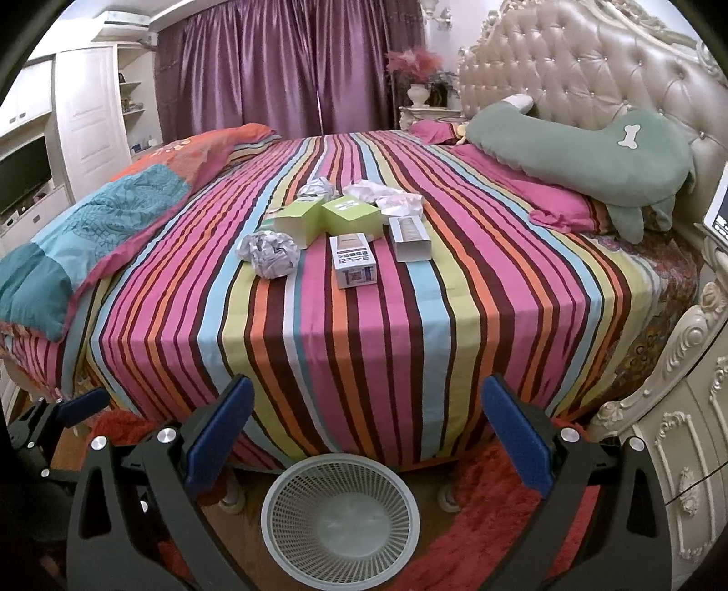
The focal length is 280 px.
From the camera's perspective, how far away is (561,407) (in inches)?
16.82

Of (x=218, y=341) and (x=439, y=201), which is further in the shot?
(x=439, y=201)

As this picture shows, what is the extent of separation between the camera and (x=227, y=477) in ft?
1.65

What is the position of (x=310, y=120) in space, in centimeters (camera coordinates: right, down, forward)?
(-61.7, -186.8, 247.9)

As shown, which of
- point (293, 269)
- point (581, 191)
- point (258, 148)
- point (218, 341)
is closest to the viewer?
point (218, 341)

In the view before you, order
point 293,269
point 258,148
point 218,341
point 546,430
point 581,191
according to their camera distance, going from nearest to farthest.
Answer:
point 546,430
point 218,341
point 293,269
point 581,191
point 258,148

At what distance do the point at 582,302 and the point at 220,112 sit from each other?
11.356 ft

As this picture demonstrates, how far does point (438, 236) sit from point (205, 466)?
42.3 centimetres

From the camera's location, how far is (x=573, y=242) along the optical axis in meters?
0.41

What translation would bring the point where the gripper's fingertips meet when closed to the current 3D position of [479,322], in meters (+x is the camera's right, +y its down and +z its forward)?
(0.125, -0.008, 0.175)

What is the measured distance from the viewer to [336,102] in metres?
2.33

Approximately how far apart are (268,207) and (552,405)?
71.4cm

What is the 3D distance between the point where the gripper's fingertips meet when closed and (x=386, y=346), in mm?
176

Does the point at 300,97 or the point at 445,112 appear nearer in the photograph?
the point at 445,112

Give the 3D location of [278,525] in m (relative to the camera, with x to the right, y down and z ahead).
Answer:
(-0.158, 0.394, 0.344)

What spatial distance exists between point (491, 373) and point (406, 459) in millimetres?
265

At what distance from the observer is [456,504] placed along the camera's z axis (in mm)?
481

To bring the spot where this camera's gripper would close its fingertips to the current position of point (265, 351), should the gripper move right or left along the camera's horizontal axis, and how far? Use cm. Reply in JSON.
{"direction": "left", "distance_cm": 12.1}

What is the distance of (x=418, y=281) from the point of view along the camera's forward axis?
34.2 cm

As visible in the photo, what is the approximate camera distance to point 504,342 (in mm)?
310

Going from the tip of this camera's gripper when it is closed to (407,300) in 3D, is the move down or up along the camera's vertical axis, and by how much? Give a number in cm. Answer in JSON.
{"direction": "up", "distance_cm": 3.3}

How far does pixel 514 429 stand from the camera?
3.33 inches

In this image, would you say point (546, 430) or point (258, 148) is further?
point (258, 148)

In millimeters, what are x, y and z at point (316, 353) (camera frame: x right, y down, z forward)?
(-59, 63, 304)

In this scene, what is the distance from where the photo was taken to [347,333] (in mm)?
302

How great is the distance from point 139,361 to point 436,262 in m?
0.46

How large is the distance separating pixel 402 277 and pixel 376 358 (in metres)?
0.11
